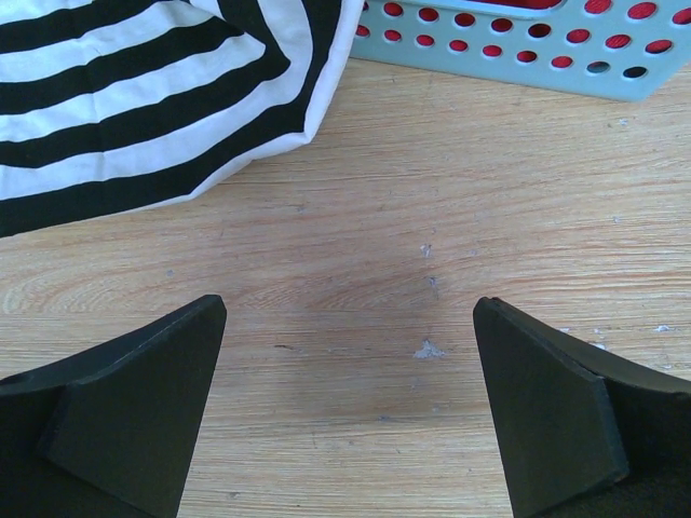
What's the camera depth reading for pixel x=207, y=468? Use centimeters.
16.7

Tell me the distance between the camera and pixel x=89, y=319. Use centimeters.
18.8

Tell me by how much pixel x=379, y=434 is farther from the camera than pixel x=629, y=430. Use centimeters.
10.0

Distance from pixel x=379, y=434 to pixel x=629, y=430? Use centimeters.
11.3

Pixel x=430, y=263 from pixel x=89, y=319, distance? Use centimeters.
15.3

